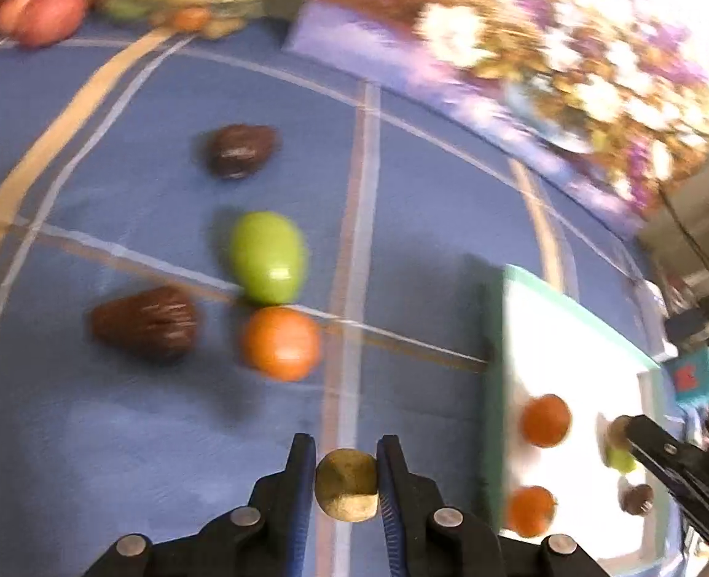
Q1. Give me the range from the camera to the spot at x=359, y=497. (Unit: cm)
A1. ~10.1cm

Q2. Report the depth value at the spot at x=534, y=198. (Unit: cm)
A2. ~39.1cm

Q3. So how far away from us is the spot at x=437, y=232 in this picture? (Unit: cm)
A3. ~28.0cm

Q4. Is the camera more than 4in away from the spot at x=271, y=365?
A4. Yes

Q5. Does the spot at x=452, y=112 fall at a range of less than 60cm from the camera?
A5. Yes

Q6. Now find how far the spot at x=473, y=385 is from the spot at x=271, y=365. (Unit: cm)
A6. ~13.7cm

